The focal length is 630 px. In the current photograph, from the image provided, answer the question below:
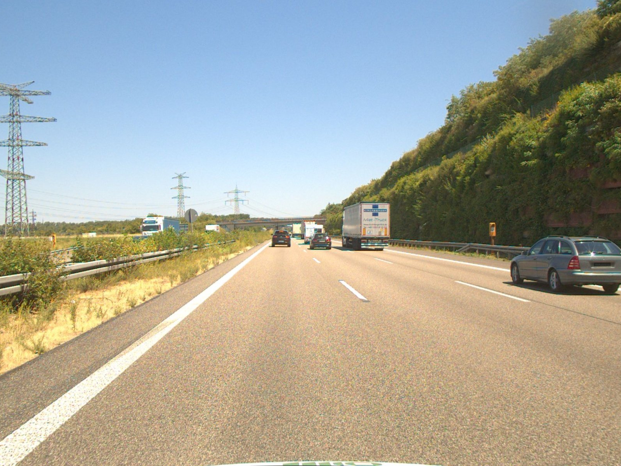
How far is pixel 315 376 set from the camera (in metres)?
6.75

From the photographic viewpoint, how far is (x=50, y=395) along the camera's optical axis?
5.79 m

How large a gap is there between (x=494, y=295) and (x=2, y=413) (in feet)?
41.1

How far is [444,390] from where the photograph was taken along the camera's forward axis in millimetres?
6200

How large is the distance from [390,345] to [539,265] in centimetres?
1077

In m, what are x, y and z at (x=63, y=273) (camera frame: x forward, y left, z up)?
(12.32, 4.89, -0.75)

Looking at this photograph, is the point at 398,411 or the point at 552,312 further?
the point at 552,312

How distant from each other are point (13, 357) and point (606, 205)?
3087 centimetres

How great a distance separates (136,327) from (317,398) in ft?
16.7

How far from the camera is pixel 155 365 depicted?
7.21 metres

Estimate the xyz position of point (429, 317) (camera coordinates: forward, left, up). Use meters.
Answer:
(11.55, -2.18, -1.48)

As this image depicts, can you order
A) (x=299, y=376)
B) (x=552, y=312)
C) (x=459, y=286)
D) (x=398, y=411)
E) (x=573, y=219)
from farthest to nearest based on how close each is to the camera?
(x=573, y=219) > (x=459, y=286) > (x=552, y=312) > (x=299, y=376) > (x=398, y=411)

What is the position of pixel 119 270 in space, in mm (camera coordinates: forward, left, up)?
(18008, 5517, -1019)

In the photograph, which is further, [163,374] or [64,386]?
[163,374]

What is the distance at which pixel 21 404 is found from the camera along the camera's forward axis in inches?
216

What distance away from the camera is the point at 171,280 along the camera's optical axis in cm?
1908

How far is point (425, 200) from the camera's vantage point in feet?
237

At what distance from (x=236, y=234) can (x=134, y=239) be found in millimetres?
42537

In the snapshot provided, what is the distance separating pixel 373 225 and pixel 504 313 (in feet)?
134

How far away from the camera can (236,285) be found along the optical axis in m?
18.1

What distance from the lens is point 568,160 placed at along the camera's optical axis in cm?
3686

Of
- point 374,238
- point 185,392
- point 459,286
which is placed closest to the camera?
point 185,392

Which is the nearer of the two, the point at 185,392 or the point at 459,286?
the point at 185,392
